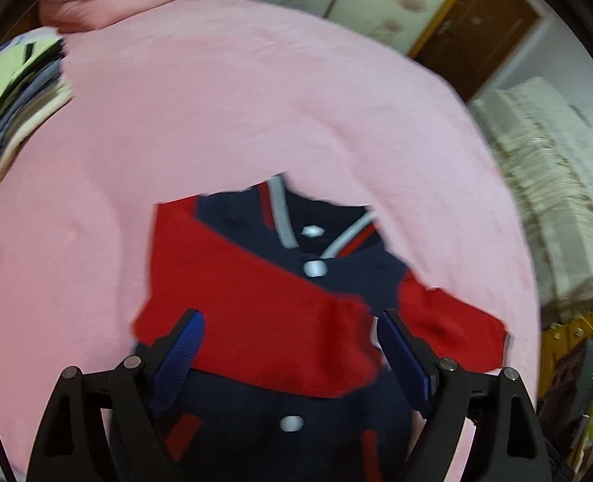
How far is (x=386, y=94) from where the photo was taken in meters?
0.542

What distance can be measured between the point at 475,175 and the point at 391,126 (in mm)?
296

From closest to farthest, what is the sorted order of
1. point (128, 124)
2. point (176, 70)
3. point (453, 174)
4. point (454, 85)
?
point (128, 124) < point (176, 70) < point (453, 174) < point (454, 85)

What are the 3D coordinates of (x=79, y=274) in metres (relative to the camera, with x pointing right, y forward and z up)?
(-0.205, 0.166, -0.030)

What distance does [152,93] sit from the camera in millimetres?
295

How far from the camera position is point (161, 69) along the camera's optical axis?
1.084ft

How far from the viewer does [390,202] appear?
335mm

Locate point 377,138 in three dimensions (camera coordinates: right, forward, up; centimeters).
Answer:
(14.8, 40.7, 18.7)

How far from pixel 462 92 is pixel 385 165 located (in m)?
2.630

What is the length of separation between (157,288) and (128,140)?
0.206m

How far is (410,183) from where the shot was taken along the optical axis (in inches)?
14.82

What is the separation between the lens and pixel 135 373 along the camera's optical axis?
0.062m

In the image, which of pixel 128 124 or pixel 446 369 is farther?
pixel 128 124

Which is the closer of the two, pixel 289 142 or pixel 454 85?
pixel 289 142

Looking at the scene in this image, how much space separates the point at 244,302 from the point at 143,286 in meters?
0.094

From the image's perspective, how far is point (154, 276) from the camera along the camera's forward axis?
0.619ft

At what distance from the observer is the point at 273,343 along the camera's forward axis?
0.606ft

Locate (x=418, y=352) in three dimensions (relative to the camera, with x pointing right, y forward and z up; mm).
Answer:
(48, 80, -43)

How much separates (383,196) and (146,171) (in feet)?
1.021

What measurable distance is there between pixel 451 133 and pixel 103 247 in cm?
84.7

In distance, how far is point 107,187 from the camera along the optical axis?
0.693 feet

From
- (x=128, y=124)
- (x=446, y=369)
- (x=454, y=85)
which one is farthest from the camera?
(x=454, y=85)

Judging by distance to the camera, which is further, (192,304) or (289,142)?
(289,142)
